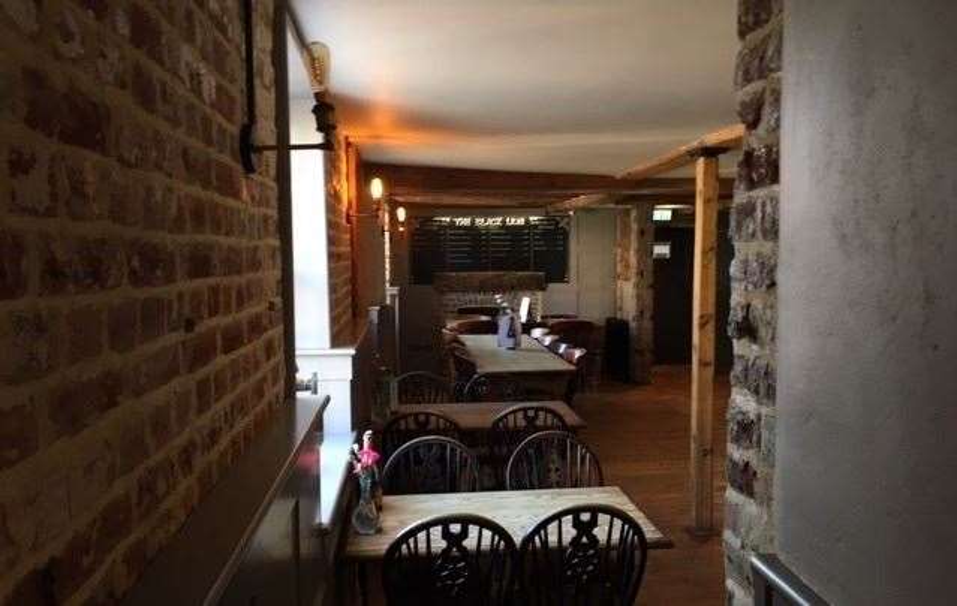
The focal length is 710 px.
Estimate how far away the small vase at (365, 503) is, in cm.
264.6
